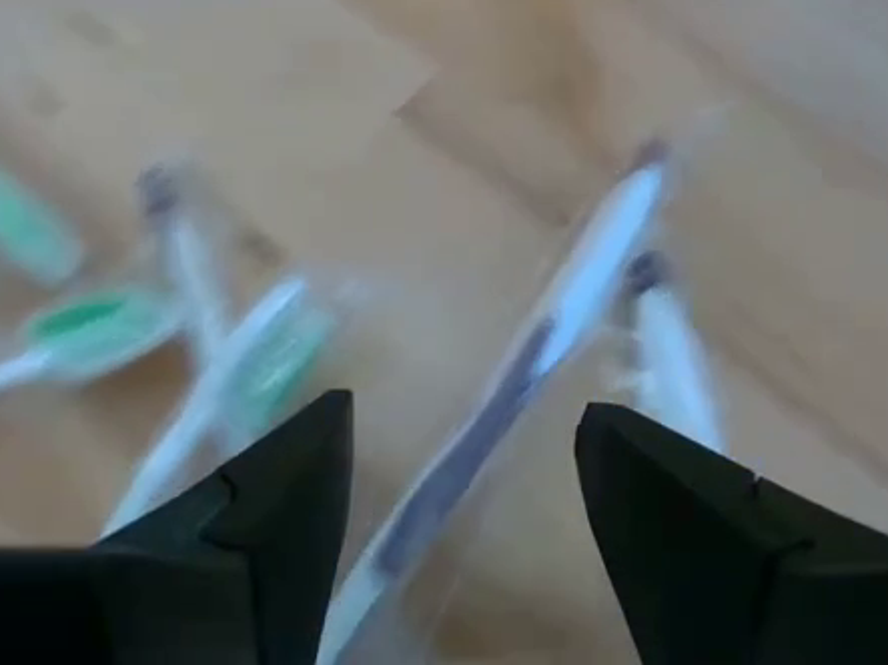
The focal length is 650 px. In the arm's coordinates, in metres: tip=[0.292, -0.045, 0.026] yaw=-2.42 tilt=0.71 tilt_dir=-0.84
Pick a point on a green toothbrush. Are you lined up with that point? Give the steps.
Green toothbrush: pixel (215, 377)
Where the gripper would land if lowered vertically: (454, 452)
Gap right in the picture ≈ -0.050 m
Gap up in the picture ≈ 0.012 m
Picture right, in the arm's axes = (cos(yaw), sin(yaw)) = (cos(-2.42), sin(-2.42)) = (-0.751, -0.661)
Picture up, in the arm's axes = (-sin(yaw), cos(yaw)) = (0.661, -0.751)
Move = gap right × picture right + gap up × picture up = -0.050 × (-0.751, -0.661) + 0.012 × (0.661, -0.751) = (0.045, 0.024) m
New position = tip + move = (0.292, -0.045) + (0.045, 0.024) = (0.337, -0.021) m
Distance to move = √(0.045² + 0.024²) = 0.051 m
Lined up (within 0.02 m)? 0.051 ≥ 0.02, so no
